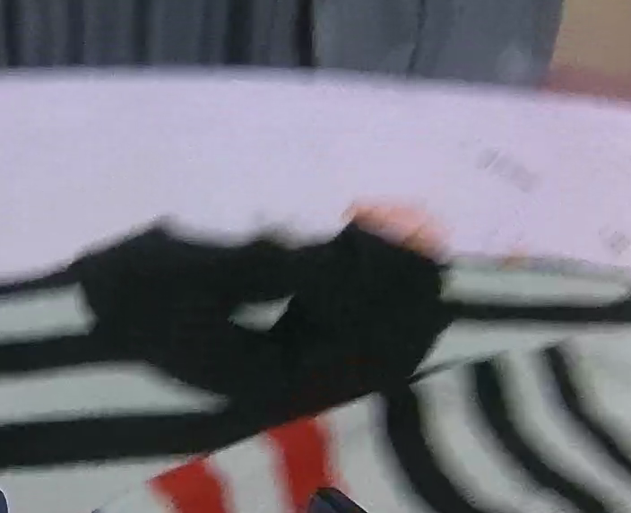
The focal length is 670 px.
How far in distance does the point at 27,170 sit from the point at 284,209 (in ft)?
0.435

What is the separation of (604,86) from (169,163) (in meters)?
1.785

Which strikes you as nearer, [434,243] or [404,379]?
[404,379]

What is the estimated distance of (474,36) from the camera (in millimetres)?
1503

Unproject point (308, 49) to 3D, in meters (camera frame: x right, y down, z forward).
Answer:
(0.000, -0.456, 1.441)

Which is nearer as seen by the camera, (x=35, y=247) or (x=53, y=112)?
(x=35, y=247)

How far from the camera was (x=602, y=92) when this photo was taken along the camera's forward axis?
1.753 m

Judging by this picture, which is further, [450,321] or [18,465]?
[450,321]

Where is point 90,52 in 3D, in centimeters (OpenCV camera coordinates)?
(-48.0, -46.6, 139.0)

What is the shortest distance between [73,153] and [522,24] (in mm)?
1440

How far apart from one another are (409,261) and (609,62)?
1.849 meters

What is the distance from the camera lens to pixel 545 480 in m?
0.205

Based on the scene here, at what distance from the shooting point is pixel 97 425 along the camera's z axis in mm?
193

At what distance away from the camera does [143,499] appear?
0.538 feet

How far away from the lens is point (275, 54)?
4.862ft

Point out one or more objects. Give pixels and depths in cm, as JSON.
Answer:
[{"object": "black collar", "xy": [275, 320], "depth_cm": 25.1}]

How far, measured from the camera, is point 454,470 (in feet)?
0.665

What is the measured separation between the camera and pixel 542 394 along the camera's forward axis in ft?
0.789
